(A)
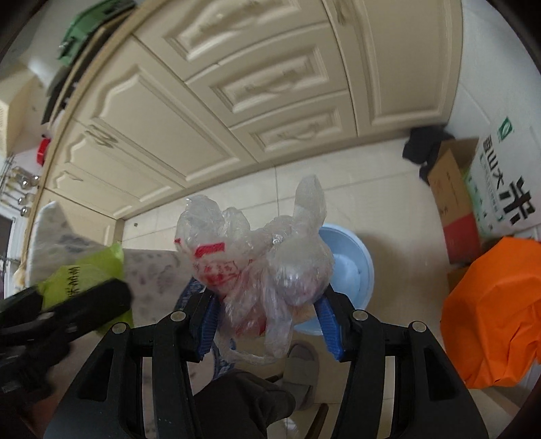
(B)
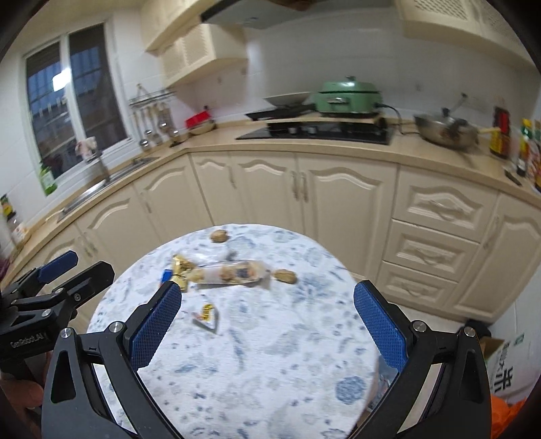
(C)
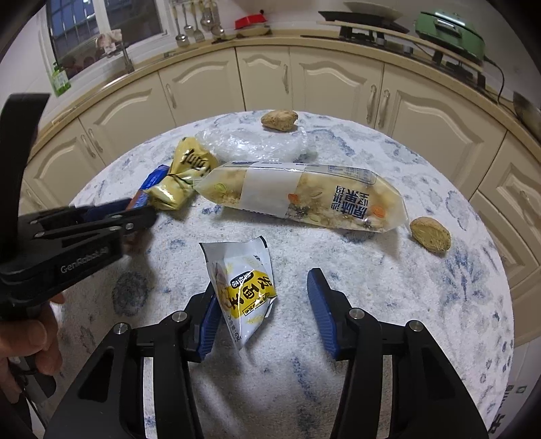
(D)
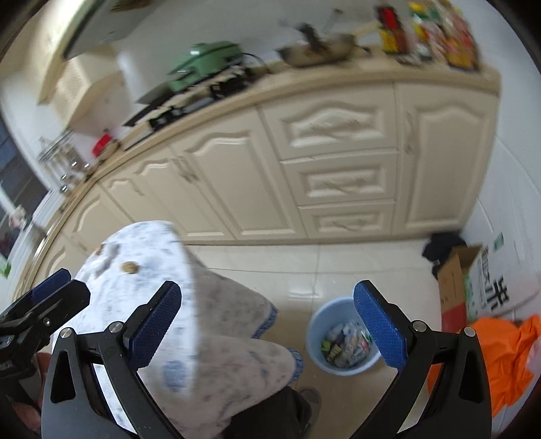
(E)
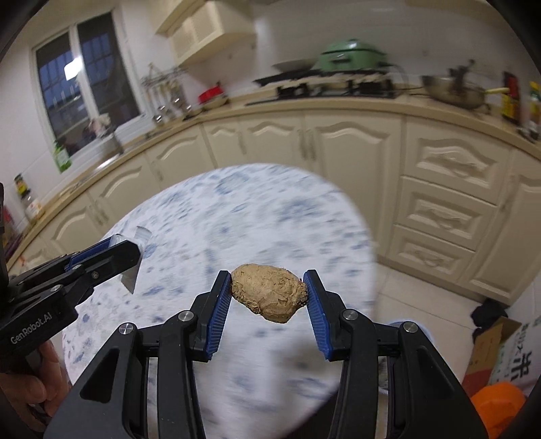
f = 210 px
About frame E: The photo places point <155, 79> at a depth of 131.3 centimeters.
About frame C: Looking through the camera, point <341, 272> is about 12.4 centimeters away.
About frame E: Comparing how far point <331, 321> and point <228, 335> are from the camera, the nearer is point <331, 321>.
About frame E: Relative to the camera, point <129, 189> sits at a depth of 106.1 centimeters.
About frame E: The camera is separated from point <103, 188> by 93.4 centimeters.
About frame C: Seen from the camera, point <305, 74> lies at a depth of 65.2 centimeters.
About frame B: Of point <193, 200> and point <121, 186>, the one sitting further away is point <193, 200>.
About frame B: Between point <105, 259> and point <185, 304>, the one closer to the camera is point <185, 304>.
